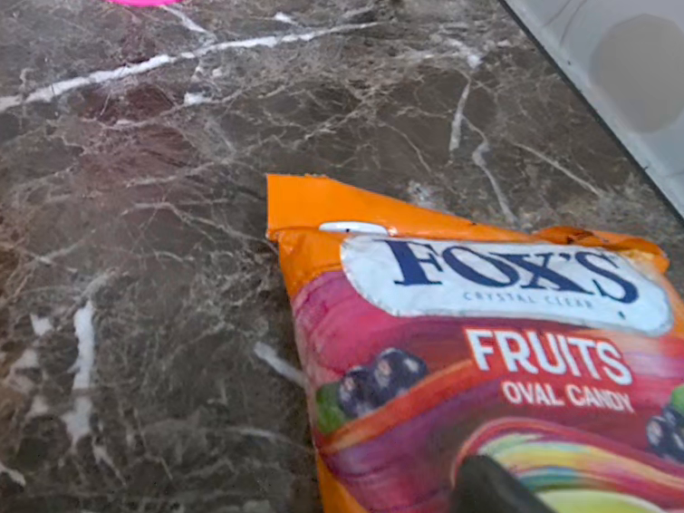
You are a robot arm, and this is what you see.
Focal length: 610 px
**With the spot at pixel (563, 447) as zero, what's the depth of the spot at pixel (611, 205)? Tell me briefly.**
It's 0.104 m farther away.

**With the spot at pixel (170, 179) as zero, what's the depth of the spot at pixel (361, 50)? Tell me briefly.**
It's 0.071 m farther away.

**With the spot at pixel (148, 358) as zero, what's the depth of the spot at pixel (185, 83)? Tell me briefly.**
It's 0.062 m farther away.

**depth from camera for the spot at pixel (187, 177)
Tell me briefly.**
It's roughly 0.219 m from the lens.

**How far apart are the spot at pixel (563, 447) and the spot at pixel (187, 177) in real space, point to point? Tell me briefly.**
Close to 0.131 m.

